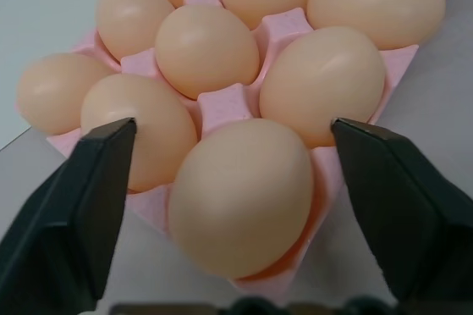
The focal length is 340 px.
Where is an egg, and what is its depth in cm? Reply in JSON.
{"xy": [240, 202], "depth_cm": 8.3}
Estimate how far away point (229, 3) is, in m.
0.145
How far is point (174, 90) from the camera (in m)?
0.133
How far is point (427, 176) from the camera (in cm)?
6.6
